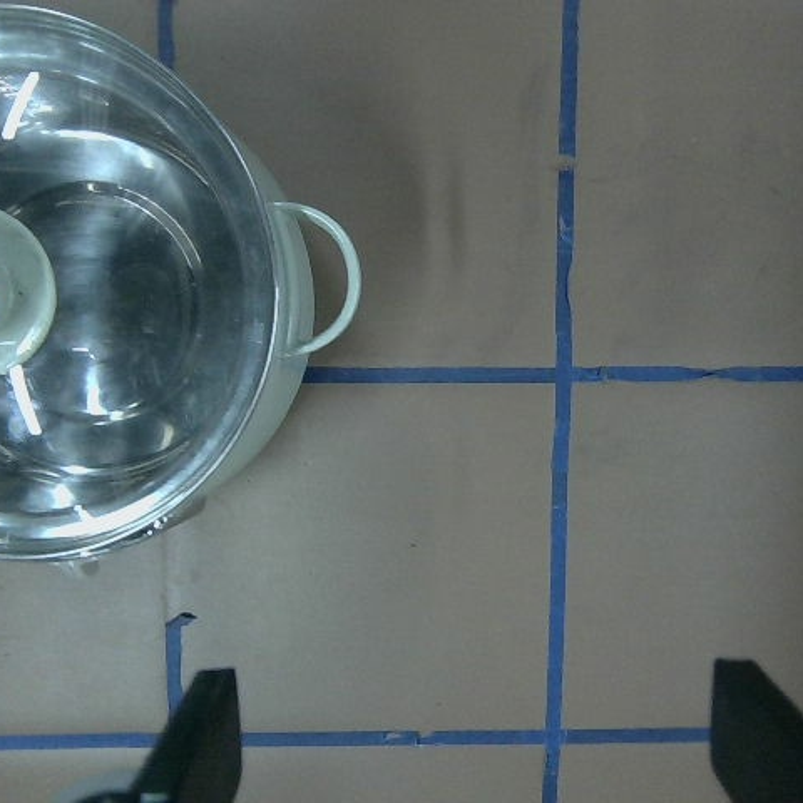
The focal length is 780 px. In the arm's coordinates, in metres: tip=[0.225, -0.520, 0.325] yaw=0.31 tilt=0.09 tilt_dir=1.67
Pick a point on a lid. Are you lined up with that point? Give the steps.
Lid: at (124, 335)
Spot straight below the gripper: (423, 483)
Offset right in the picture ≈ -0.166 m
Offset up in the picture ≈ 0.093 m
Picture right, in the arm's axes = (cos(yaw), sin(yaw)) = (cos(0.31), sin(0.31)) = (0.952, 0.305)
Picture up, in the arm's axes = (-sin(yaw), cos(yaw)) = (-0.305, 0.952)
Move = offset right · picture right + offset up · picture up = -0.166 · (0.952, 0.305) + 0.093 · (-0.305, 0.952) = (-0.186, 0.038) m
Goal = tip + move = (0.225, -0.520) + (-0.186, 0.038) = (0.039, -0.482) m
Distance to move = √((-0.186)² + 0.038²) = 0.190 m
Lined up (within 0.02 m)? 0.190 ≥ 0.02, so no
